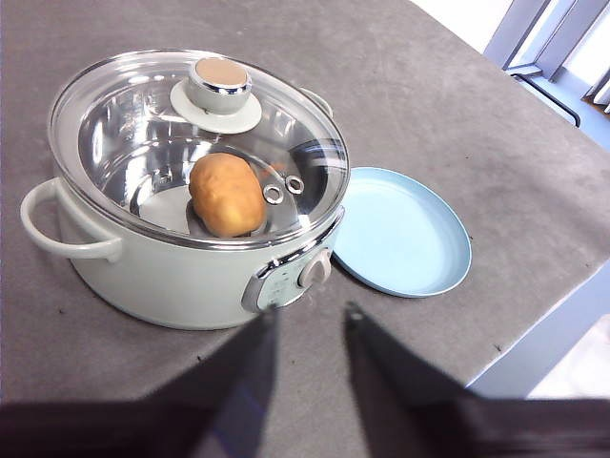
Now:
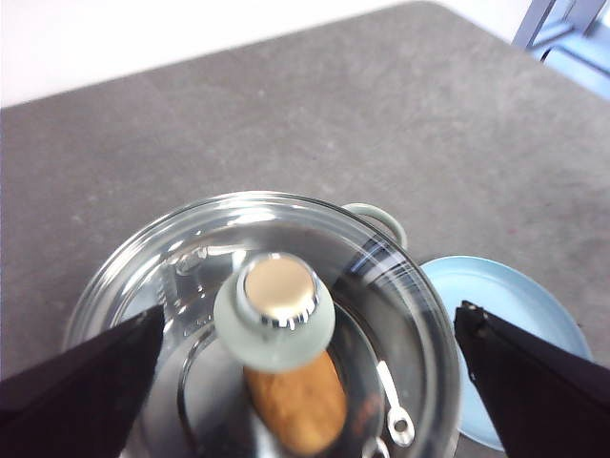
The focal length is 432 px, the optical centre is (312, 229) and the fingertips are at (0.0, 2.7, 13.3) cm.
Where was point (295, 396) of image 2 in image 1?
[226, 186]
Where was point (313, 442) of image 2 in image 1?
[235, 220]
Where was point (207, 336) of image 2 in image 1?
[165, 168]
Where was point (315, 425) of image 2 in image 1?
[238, 208]
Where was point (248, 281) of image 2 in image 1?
[198, 65]
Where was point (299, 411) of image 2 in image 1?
[227, 196]
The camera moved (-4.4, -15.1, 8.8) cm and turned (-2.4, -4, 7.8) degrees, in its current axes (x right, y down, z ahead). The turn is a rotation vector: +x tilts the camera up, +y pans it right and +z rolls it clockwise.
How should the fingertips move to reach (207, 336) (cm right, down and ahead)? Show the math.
Same point in image 1: (165, 168)
Lens distortion: small
With the camera's turn undone = (165, 168) rotated by (2.4, 4, -7.8) degrees = (189, 169)
Shift in y = 169 - 336 = -167 px
Pixels from centre = 169 - 229 = -60 px
Depth = (focal length * move down - pixels from centre * move ahead) / shift = (432 * (-15.1) - (-60) * 8.8) / (-167) = (-6523.2 - (-528)) / (-167) = -5995.2 / (-167) = 35.9 cm
Right of the camera = (x - centre x) * depth / focal length = (207 - 312) * 35.9 / 432 = -8.7 cm
Down from the camera = (y - centre y) * depth / focal length = (336 - 229) * 35.9 / 432 = 8.9 cm
From the fingertips = (right, down, depth) - fingertips = (-8.7, 8.9, 35.9) - (0.0, 2.7, 13.3) = (-8.7, 6.2, 22.6) cm
If I closed now, would that point be between the fingertips? no
